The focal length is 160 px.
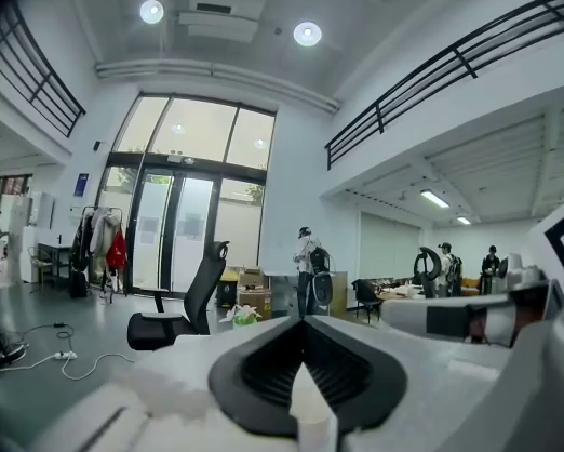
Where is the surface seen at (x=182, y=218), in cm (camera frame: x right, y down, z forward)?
(-187.8, -14.3, 284.8)

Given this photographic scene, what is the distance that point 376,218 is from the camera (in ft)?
12.463

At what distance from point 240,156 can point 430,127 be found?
3240mm

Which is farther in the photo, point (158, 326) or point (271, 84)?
point (271, 84)

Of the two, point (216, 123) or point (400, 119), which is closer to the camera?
point (400, 119)

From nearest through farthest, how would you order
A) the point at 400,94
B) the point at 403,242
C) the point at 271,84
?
1. the point at 400,94
2. the point at 271,84
3. the point at 403,242

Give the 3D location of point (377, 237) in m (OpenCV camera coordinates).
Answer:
(2.437, 0.278, 3.754)

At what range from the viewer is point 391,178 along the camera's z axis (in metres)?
2.572

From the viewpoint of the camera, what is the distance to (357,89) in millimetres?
2706

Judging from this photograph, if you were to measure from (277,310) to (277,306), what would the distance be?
0.278 ft

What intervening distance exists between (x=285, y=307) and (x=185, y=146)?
3654mm

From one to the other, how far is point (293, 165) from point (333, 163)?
2.808 ft

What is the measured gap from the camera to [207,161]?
301.2cm

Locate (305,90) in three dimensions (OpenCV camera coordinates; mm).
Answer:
(465, -3082, 3082)

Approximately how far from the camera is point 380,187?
3.009 m

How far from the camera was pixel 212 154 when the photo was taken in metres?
3.088

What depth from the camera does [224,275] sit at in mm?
2805

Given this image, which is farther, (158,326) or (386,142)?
(386,142)

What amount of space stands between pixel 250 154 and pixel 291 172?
972mm

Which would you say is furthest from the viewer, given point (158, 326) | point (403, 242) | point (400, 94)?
point (403, 242)

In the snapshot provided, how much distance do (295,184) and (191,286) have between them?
8.536 feet

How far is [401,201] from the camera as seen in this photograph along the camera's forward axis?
11.610 ft

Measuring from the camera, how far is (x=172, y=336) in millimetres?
759
